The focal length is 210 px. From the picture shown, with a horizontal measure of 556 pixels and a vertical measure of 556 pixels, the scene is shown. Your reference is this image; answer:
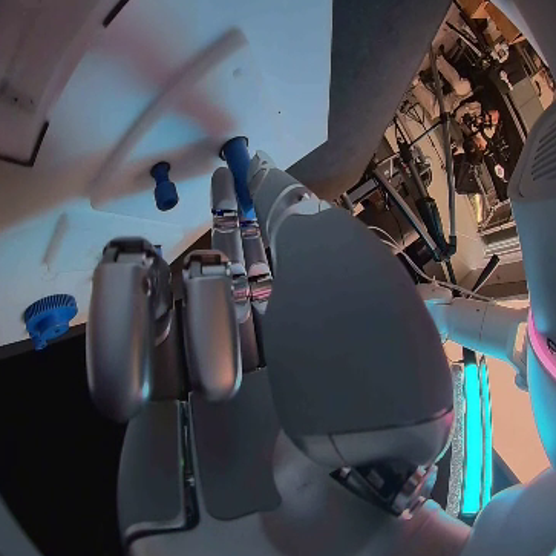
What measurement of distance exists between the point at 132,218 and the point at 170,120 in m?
0.072

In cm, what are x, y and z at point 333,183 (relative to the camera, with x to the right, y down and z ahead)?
(11.7, -16.0, 40.4)

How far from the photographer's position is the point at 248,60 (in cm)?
7.6

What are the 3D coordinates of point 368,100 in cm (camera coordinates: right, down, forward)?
(9.8, -15.3, 17.4)

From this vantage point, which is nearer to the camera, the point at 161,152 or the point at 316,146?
the point at 161,152

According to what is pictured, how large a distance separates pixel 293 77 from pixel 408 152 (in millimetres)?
641

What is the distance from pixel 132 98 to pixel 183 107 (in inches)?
0.97

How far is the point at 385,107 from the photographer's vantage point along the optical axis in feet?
0.682

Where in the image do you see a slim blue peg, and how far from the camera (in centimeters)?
(236, 166), 12.2 centimeters

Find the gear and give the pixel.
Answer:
(48, 319)

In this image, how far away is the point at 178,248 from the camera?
227 mm

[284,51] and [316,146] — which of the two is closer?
[284,51]

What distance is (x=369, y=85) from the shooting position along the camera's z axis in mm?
150

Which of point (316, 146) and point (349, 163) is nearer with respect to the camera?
point (316, 146)

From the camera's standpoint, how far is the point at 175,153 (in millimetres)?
100

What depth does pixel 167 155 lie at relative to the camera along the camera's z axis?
0.317ft

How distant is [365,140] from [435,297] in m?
0.335

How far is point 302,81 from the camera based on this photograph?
4.26 inches

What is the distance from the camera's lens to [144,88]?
0.196 ft
